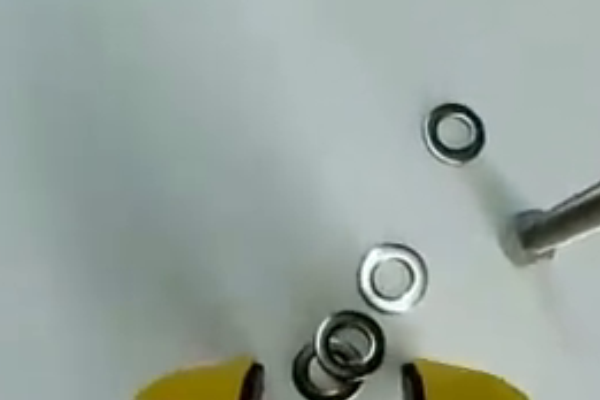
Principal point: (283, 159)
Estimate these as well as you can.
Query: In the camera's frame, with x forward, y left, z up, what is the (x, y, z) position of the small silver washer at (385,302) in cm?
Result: (13.2, -2.0, -4.3)
